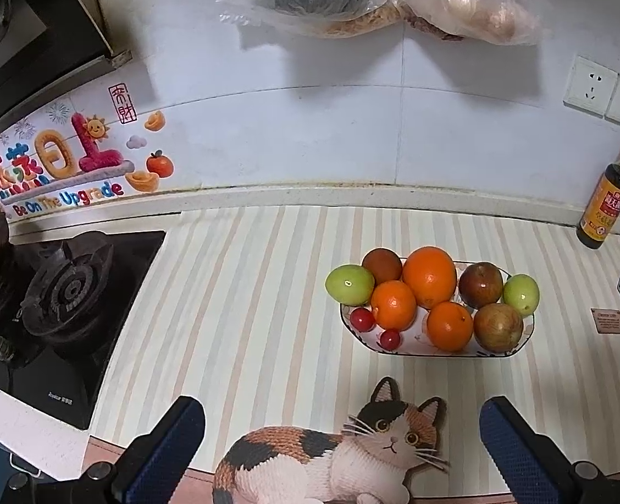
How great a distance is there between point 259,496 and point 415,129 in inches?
22.23

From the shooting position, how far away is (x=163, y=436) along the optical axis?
83 millimetres

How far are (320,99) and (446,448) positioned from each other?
1.696 feet

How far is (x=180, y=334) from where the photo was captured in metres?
0.479

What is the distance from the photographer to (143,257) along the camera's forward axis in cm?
60.6

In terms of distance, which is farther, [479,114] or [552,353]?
[479,114]

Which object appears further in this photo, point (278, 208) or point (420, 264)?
point (278, 208)

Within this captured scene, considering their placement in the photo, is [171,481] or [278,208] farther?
[278,208]

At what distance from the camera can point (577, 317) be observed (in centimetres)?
41.0

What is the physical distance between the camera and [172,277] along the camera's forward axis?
1.841ft

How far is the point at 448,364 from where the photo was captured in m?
0.398

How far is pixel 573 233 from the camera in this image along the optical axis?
535mm

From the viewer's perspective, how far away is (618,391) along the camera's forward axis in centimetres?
31.2

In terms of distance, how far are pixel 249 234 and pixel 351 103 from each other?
0.945 ft

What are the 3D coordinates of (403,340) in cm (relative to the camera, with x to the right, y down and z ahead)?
(12.3, 11.6, 42.1)

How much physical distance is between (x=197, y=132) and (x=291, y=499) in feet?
1.906

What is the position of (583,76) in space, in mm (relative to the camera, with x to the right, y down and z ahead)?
(406, -298, 341)
